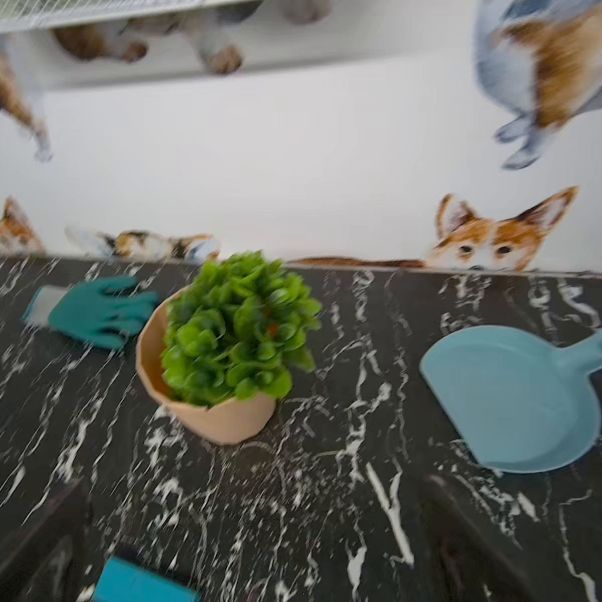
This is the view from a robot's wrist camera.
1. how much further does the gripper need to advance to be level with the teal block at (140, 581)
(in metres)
0.101 m.
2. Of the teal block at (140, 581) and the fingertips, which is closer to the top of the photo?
The fingertips.
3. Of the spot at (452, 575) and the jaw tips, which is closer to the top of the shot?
The jaw tips.
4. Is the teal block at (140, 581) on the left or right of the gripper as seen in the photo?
Left.
